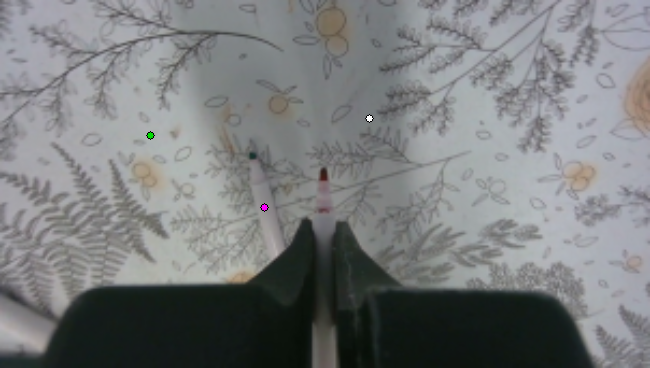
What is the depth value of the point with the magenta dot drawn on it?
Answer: 0.167 m or so.
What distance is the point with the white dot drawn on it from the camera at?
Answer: 0.156 m, roughly.
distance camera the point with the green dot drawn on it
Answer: Somewhere near 0.160 m.
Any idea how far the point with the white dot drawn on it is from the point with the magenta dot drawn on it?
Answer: Estimated: 0.068 m.
